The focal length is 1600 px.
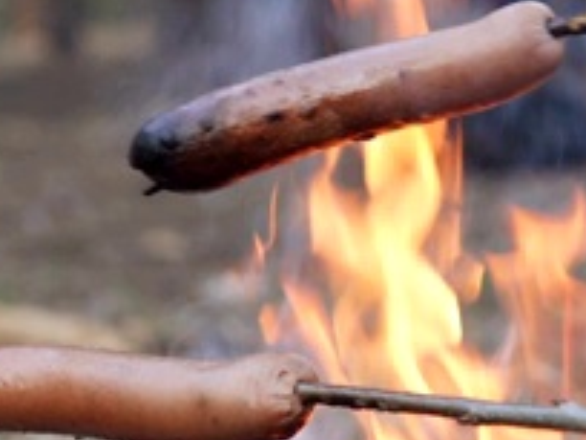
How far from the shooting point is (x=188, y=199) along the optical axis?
8.83 m

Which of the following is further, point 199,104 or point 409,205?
point 409,205

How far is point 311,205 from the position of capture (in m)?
2.44

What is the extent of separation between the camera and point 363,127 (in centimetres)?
158

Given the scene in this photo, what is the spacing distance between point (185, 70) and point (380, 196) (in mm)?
8784

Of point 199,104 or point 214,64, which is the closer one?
point 199,104

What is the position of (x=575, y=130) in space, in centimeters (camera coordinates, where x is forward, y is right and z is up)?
(929, 166, 52)

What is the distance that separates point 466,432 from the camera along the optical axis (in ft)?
8.61

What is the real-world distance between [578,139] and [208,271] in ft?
10.3

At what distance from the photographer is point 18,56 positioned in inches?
757

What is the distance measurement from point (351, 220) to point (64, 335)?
292cm

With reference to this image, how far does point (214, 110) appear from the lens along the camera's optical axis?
1.59 m

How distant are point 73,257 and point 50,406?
19.2 feet

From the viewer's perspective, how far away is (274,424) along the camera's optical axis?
1.55 m

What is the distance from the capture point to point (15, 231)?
811 centimetres

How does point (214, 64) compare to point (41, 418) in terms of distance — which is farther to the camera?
point (214, 64)

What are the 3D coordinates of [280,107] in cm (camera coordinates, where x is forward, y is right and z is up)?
(158, -1, 11)

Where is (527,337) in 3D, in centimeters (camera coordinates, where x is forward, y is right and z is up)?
(275, 40, -20)

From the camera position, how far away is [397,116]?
61.9 inches

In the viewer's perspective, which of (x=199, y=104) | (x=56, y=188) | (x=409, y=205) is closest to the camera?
(x=199, y=104)

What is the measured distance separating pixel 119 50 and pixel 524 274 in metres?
16.8

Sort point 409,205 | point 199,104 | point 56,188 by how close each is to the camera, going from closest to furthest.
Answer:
point 199,104 < point 409,205 < point 56,188

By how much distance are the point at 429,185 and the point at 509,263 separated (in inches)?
20.4
